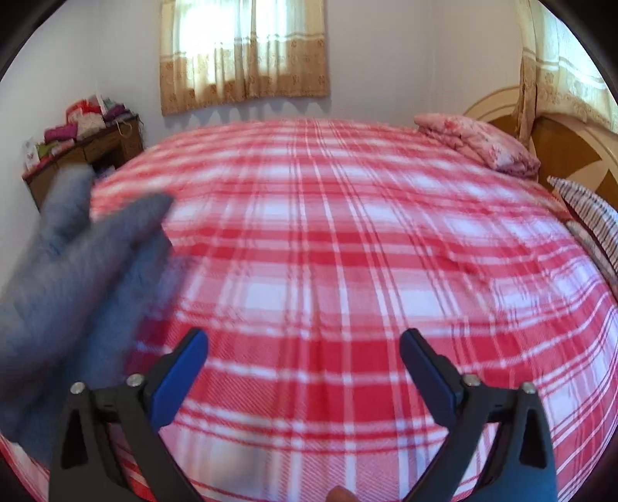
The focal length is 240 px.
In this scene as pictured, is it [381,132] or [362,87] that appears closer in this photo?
[381,132]

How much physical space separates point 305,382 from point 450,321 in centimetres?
14.8

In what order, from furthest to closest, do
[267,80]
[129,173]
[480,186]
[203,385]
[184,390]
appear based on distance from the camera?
[267,80] > [129,173] > [480,186] > [203,385] > [184,390]

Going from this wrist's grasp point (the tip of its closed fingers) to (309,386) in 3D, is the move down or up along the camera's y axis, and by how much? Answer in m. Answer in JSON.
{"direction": "down", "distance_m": 0.056}

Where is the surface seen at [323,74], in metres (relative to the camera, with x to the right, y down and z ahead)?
(0.181, -1.475, 1.415)

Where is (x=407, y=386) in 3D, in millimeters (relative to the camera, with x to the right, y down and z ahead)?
(84, 97, 154)

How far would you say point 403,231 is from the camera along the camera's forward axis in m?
0.30

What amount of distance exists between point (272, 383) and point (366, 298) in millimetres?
120

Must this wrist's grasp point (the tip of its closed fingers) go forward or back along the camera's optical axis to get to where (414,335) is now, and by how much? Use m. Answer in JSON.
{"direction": "back", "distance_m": 0.035}

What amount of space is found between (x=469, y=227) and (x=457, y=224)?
0.02 metres

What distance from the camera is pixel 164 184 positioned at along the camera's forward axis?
0.46 meters

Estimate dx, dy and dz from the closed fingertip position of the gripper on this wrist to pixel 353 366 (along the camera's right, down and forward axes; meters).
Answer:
(0.041, 0.045, 0.043)

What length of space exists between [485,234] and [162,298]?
46.0cm

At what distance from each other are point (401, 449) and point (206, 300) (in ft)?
0.71

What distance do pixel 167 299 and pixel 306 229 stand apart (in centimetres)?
19.3

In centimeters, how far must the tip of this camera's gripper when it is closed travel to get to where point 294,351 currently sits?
6.5

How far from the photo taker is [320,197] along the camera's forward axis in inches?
14.84

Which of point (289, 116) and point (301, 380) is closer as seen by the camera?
point (301, 380)

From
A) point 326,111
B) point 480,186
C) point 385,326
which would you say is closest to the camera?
point 385,326

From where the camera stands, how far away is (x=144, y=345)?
177 mm

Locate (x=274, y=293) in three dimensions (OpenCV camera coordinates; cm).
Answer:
(-2.6, 3.0, 23.2)

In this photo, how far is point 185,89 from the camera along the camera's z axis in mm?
1419

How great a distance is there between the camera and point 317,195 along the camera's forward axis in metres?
0.38

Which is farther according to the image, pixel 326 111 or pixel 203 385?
pixel 326 111

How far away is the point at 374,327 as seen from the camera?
0.648 ft

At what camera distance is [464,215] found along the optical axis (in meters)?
0.34

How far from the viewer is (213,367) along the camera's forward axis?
170 millimetres
